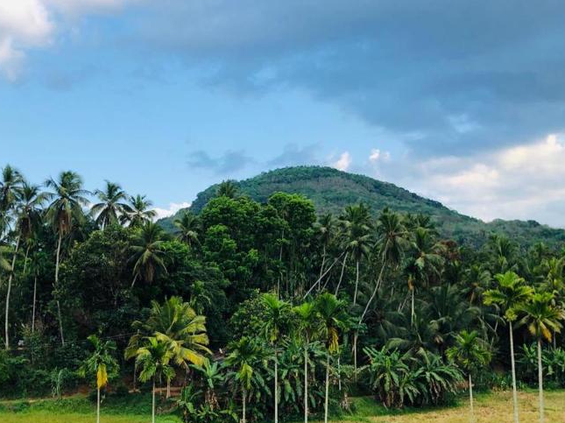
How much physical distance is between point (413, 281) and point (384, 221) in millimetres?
5815

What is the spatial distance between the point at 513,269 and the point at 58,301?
40.7 m

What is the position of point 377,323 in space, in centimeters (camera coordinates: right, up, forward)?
(855, -1013, 5358)

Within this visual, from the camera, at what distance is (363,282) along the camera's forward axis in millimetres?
60472

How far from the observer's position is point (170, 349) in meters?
30.3

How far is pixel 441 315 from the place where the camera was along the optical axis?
48429mm

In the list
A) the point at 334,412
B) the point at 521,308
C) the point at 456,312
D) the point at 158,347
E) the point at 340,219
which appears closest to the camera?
the point at 521,308

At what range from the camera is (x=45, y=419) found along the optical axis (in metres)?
37.1

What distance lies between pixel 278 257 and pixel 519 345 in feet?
82.0

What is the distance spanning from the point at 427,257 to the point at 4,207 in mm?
35579

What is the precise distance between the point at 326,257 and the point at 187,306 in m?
24.0

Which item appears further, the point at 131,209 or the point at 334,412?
the point at 131,209

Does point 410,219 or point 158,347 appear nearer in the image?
point 158,347

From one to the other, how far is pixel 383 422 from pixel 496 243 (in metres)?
31.4

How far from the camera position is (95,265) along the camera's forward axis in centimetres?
4406

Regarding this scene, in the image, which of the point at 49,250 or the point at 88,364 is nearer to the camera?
the point at 88,364

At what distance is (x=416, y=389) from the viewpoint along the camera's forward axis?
139 ft

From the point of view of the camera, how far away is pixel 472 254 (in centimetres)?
6627

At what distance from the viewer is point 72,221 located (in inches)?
1999

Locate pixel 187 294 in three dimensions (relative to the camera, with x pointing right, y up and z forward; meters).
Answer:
(-7.34, -6.52, 47.09)

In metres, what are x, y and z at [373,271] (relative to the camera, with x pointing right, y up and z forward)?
(9.43, -6.27, 61.39)

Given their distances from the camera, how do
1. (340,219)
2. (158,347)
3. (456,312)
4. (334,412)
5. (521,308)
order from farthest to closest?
(340,219), (456,312), (334,412), (158,347), (521,308)

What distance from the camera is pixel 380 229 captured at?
53.1 metres
